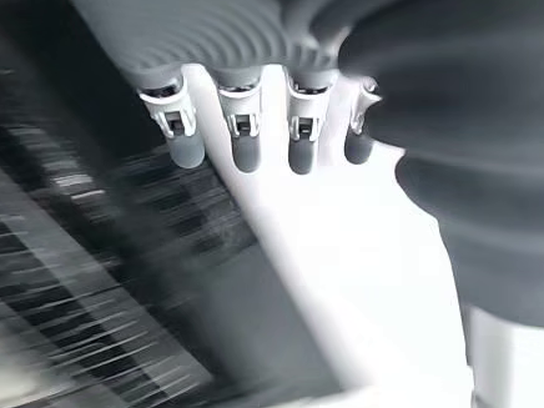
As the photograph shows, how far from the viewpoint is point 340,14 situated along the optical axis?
69 millimetres

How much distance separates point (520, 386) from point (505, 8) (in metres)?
0.18

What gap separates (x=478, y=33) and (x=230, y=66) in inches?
3.04

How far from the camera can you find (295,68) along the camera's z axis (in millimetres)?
108

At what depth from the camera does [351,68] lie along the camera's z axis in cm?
7.9

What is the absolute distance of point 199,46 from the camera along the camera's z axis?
105mm

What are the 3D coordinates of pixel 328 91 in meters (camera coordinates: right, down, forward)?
(0.021, -0.043, 0.146)

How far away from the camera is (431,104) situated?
0.07m

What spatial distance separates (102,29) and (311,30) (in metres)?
0.05

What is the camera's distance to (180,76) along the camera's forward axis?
14.6 centimetres

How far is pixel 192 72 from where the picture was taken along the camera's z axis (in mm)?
276

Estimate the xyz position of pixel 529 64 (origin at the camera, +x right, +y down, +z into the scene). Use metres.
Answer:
(0.035, -0.019, 0.050)

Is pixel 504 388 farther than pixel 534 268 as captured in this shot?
Yes

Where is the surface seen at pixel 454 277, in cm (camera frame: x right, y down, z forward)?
(4.5, 1.8, 9.2)

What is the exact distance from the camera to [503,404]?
0.18 m

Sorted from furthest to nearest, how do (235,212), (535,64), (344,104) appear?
(235,212)
(344,104)
(535,64)

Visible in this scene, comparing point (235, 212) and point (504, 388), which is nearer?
point (504, 388)

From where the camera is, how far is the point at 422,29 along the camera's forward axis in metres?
0.06

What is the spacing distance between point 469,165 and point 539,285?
1.39 inches

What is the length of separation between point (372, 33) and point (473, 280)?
6.0 centimetres

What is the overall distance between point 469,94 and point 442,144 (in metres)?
0.01

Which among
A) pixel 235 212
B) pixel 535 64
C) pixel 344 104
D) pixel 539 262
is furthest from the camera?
pixel 235 212

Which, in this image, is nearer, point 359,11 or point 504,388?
point 359,11
